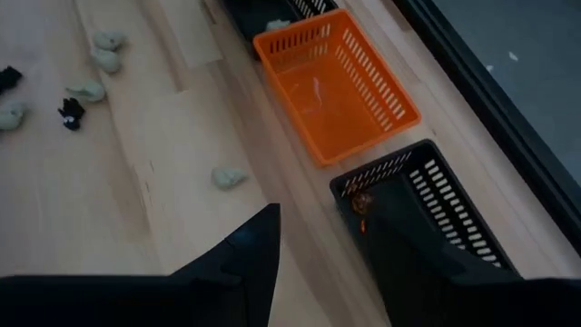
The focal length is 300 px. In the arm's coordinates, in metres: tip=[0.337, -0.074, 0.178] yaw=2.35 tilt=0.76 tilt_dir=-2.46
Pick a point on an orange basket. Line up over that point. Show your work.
Orange basket: at (349, 107)
Spot straight below the gripper: (286, 260)
Gap right in the image ~ 0.072 m
Gap up in the image ~ 0.169 m
Image right, in the arm's axes = (cos(yaw), sin(yaw)) = (cos(2.35), sin(2.35)) = (-0.703, 0.711)
Image up, in the arm's axes = (-sin(yaw), cos(yaw)) = (-0.711, -0.703)
Move = gap right * image right + gap up * image up = 0.072 * (-0.703, 0.711) + 0.169 * (-0.711, -0.703) = (-0.171, -0.068) m
Goal = tip + move = (0.337, -0.074) + (-0.171, -0.068) = (0.166, -0.142) m
Distance to move = sqrt((-0.171)**2 + (-0.068)**2) = 0.184 m
Lined up to begin with (within 0.02 m)? 0.184 >= 0.02, so no
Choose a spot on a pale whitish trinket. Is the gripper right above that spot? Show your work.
Pale whitish trinket: at (229, 177)
Spot straight below the gripper: (286, 260)
Gap right in the image ~ -0.058 m
Gap up in the image ~ 0.076 m
Image right, in the arm's axes = (cos(yaw), sin(yaw)) = (cos(2.35), sin(2.35)) = (-0.703, 0.711)
Image up, in the arm's axes = (-sin(yaw), cos(yaw)) = (-0.711, -0.703)
Move = gap right * image right + gap up * image up = -0.058 * (-0.703, 0.711) + 0.076 * (-0.711, -0.703) = (-0.013, -0.095) m
Goal = tip + move = (0.337, -0.074) + (-0.013, -0.095) = (0.324, -0.169) m
Distance to move = sqrt((-0.013)**2 + (-0.095)**2) = 0.096 m
Lined up (within 0.02 m)? 0.096 >= 0.02, so no
